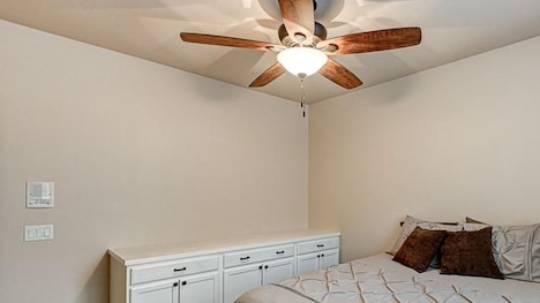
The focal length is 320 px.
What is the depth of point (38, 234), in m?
2.42
